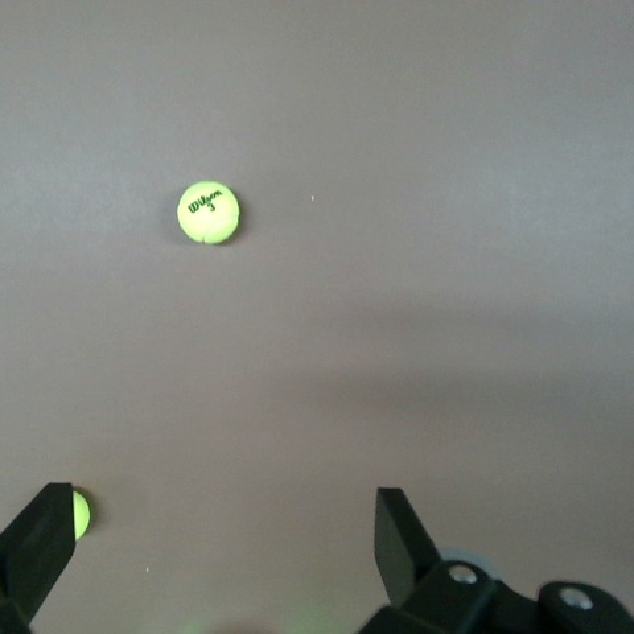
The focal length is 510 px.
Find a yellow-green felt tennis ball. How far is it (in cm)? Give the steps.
Pixel: (208, 210)
Opposite edges: (208, 181), (208, 243)
Apparent size = 243 - 181 = 62 px
Actual size: about 6.8 cm
Depth = focal length * actual size / apparent size = 510 * 6.8 / 62 = 55.9 cm
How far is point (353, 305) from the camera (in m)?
0.629
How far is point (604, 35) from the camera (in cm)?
57.8
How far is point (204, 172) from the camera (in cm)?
60.6
